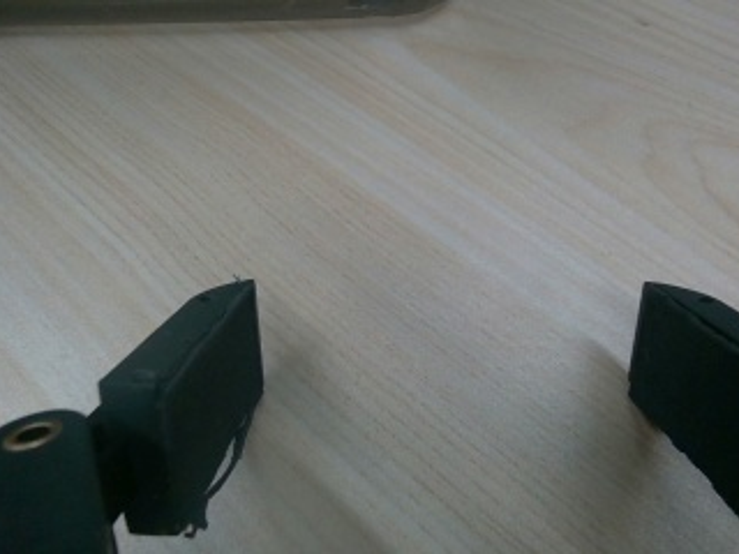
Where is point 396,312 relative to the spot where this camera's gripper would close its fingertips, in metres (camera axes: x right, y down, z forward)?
(-0.010, 0.001, 0.000)

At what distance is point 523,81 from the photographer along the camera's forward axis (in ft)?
0.48

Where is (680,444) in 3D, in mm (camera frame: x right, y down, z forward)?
(48, 26, 74)

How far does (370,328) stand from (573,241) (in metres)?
0.05

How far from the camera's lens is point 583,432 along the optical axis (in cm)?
9.6

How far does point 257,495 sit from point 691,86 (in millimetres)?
158

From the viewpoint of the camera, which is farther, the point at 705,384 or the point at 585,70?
the point at 585,70

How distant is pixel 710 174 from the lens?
0.12 m

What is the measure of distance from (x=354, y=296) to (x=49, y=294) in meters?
0.07

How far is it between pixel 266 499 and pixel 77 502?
1.96 inches

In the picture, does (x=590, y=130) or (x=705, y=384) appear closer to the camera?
(x=705, y=384)

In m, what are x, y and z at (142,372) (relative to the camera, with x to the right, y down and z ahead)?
(-0.027, 0.012, 0.062)

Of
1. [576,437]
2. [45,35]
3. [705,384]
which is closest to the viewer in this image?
[705,384]

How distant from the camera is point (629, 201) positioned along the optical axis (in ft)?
0.40

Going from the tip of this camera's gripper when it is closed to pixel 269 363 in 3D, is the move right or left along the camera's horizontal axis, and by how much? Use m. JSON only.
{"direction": "left", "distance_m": 0.037}

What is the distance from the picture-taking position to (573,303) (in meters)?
0.11

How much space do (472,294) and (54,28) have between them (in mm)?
161

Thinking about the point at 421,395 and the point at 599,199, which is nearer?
the point at 421,395

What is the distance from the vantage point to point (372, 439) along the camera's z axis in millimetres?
98

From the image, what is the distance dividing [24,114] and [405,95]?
0.358ft

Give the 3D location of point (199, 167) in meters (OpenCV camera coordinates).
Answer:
(-0.045, -0.029, 0.136)

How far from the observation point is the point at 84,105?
150mm

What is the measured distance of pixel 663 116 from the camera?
0.446 ft

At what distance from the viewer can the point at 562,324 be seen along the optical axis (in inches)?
4.22

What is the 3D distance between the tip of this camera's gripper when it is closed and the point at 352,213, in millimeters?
33

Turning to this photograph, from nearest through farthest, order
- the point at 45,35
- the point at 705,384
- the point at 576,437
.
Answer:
the point at 705,384 < the point at 576,437 < the point at 45,35

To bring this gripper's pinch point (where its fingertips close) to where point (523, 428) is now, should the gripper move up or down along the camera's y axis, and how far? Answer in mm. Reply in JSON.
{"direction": "down", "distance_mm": 23}
